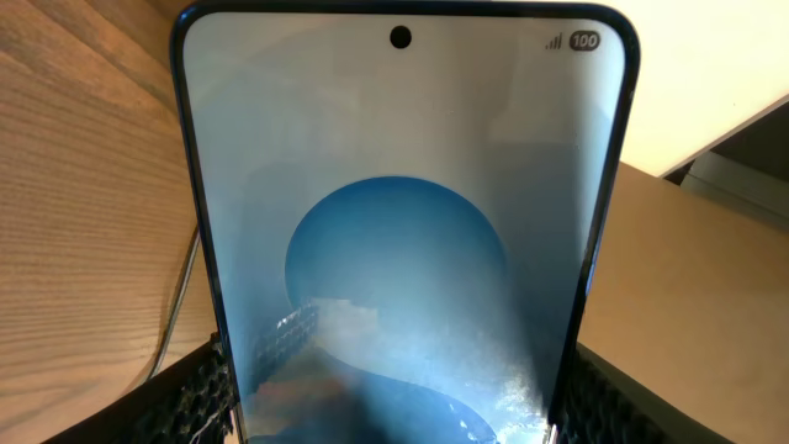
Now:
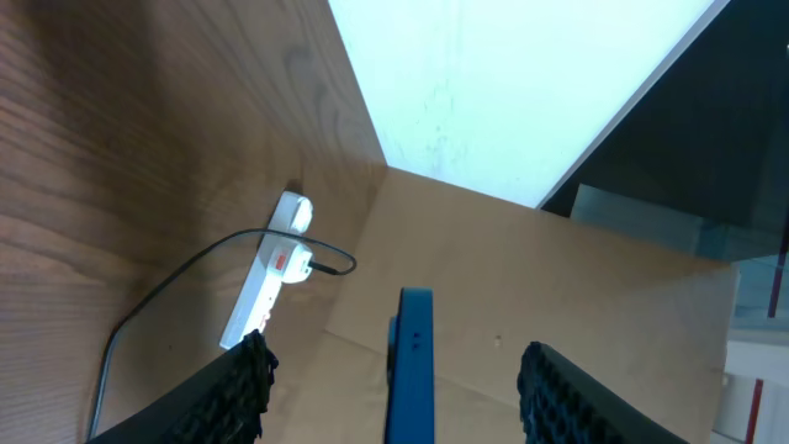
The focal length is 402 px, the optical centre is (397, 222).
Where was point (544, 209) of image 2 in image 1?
[666, 178]
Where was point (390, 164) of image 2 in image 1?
hidden
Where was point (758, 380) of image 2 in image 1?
out of view
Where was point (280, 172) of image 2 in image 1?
hidden
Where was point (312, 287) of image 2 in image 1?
hidden
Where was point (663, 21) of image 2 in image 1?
out of view
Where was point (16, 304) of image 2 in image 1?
[116, 142]
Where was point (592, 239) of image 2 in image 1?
[724, 225]
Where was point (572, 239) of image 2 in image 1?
[698, 220]
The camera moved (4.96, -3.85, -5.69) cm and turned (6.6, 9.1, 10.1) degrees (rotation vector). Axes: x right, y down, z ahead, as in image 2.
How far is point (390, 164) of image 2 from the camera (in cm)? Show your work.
Same point in image 1: hidden, so can't triangulate
Depth ~ 96.8 cm
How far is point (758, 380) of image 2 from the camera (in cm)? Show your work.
Same point in image 1: out of view, so can't triangulate
Depth ~ 226.2 cm
